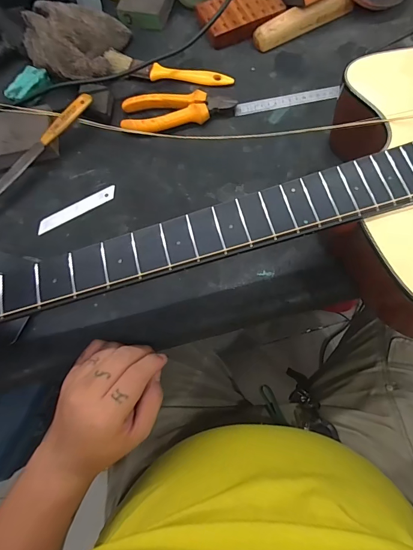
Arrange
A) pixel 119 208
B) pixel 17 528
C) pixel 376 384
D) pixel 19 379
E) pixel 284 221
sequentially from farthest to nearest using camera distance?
pixel 376 384 > pixel 119 208 > pixel 19 379 > pixel 17 528 > pixel 284 221

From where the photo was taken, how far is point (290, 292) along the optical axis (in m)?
0.382

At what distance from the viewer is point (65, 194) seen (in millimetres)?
445

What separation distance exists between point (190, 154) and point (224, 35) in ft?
0.648

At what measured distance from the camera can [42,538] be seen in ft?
1.108

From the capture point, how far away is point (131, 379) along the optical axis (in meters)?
0.326

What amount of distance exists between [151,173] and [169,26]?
0.261 meters

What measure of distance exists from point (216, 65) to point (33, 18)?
242 mm

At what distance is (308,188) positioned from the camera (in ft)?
0.957

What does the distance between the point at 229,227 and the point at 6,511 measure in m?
0.333

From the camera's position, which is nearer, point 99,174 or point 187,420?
point 99,174

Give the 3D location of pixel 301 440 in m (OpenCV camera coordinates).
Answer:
(0.110, 0.185, 0.385)

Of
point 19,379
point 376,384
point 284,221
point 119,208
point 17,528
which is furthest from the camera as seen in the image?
point 376,384

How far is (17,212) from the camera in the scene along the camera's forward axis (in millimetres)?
444

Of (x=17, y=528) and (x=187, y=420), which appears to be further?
(x=187, y=420)

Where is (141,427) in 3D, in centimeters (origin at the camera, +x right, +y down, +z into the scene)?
(-6.1, 14.7, 34.9)

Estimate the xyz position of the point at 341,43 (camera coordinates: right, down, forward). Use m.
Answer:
(0.203, -0.347, 0.471)

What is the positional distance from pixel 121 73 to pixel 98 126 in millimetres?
94

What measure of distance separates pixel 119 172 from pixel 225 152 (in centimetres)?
14.0

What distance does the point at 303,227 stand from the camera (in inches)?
11.14

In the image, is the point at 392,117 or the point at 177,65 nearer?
the point at 392,117

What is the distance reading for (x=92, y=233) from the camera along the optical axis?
1.394ft

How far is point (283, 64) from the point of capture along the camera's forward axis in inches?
18.52
